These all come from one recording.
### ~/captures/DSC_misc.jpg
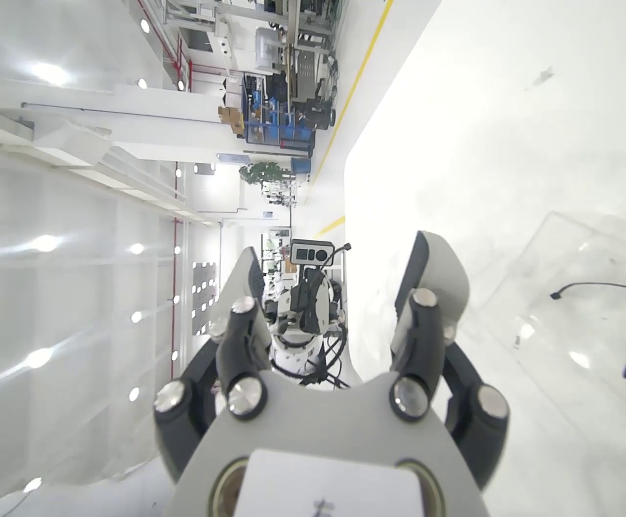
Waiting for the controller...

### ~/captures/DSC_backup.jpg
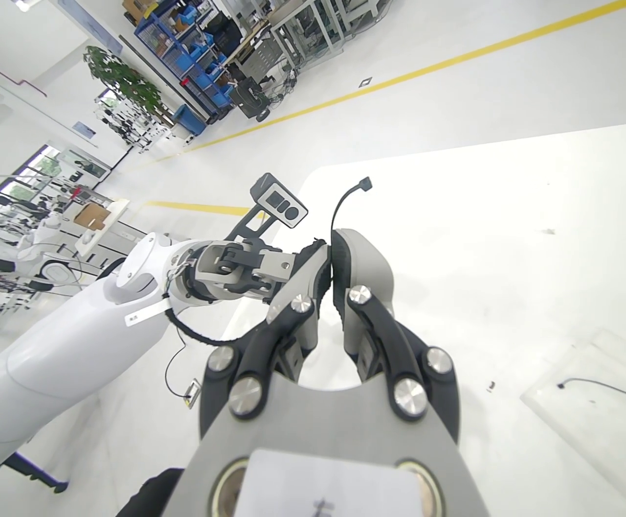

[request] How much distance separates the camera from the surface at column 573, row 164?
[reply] 0.317 meters
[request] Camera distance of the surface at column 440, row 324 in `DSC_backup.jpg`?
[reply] 0.295 meters
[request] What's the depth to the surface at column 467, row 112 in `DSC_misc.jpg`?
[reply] 0.232 meters
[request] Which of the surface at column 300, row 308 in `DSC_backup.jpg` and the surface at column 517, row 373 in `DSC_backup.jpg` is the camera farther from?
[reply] the surface at column 517, row 373 in `DSC_backup.jpg`
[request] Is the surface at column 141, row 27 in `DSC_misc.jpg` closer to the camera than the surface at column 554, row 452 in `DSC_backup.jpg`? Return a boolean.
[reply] false
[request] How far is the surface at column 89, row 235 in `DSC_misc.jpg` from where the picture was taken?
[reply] 4.105 meters
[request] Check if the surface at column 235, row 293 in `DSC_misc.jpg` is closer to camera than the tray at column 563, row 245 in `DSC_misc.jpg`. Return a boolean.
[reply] true
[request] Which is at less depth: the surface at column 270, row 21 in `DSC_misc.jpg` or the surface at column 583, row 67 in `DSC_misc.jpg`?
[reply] the surface at column 583, row 67 in `DSC_misc.jpg`
